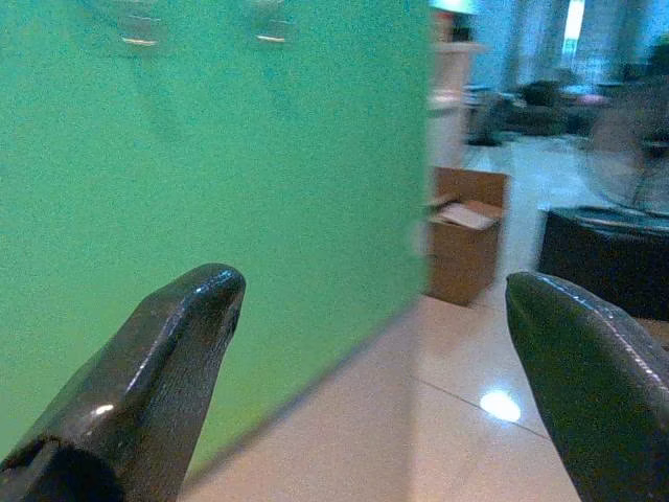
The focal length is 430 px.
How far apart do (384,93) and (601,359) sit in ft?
1.169

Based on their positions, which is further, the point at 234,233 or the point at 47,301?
the point at 234,233

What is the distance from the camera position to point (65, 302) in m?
0.218

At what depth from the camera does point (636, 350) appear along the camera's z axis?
0.066m

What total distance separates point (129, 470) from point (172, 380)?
1.3 cm

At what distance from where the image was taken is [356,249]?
16.15 inches

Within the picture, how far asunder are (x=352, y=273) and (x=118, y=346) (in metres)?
0.352

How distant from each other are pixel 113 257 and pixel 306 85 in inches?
7.00

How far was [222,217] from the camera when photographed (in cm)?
28.1

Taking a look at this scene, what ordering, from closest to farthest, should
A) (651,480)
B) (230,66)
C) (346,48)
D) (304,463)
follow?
(651,480) → (230,66) → (346,48) → (304,463)

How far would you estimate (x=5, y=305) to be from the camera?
0.199 meters

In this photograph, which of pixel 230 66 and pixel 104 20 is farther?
pixel 230 66

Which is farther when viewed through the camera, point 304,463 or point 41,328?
point 304,463

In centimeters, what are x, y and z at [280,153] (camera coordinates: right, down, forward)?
(-4.2, -7.2, 30.7)

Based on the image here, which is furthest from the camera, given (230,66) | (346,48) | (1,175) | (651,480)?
(346,48)

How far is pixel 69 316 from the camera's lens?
0.221m

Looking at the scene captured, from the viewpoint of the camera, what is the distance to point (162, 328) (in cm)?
6.9

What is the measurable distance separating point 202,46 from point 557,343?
24.2 cm

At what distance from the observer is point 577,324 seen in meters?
0.075

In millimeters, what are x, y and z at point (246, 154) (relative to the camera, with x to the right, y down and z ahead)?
(-62, -66, 284)

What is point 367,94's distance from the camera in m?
0.368

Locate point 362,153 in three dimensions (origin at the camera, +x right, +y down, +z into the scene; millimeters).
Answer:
(20, -89, 381)
